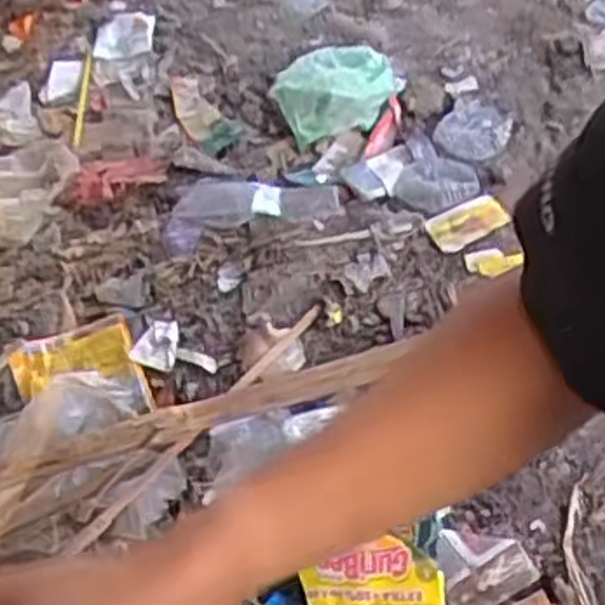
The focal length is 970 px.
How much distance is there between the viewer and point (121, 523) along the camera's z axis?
0.898 meters

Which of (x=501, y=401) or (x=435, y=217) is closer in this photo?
(x=501, y=401)

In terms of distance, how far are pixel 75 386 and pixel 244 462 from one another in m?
0.189

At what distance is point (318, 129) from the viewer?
1.229 meters

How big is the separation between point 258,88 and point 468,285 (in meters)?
0.443

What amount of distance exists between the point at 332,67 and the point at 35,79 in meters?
0.414

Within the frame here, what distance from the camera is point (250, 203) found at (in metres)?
1.161

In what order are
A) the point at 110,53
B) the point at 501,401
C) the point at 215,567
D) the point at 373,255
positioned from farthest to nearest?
the point at 110,53, the point at 373,255, the point at 501,401, the point at 215,567

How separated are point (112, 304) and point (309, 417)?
0.940 ft

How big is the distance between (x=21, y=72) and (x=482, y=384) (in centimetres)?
110.3

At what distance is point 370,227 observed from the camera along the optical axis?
112.3 centimetres

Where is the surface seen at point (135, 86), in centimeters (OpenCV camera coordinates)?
(-22.2, -28.4, 135.1)

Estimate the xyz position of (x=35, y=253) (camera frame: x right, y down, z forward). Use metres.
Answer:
(-0.309, -0.054, 1.156)

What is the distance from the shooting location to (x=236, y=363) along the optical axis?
1018 mm

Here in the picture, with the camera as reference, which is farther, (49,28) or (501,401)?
(49,28)

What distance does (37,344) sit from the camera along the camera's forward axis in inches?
41.70

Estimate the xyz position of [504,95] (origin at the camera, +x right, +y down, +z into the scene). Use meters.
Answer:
(0.260, -0.263, 1.274)

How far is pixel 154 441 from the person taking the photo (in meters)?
0.927

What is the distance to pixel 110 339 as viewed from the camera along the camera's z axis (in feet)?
3.476

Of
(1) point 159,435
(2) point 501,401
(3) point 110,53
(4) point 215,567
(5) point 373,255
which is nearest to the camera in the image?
(4) point 215,567

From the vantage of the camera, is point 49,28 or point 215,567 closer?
point 215,567

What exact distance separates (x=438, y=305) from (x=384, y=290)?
63 millimetres

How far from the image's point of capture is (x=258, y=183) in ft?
3.880
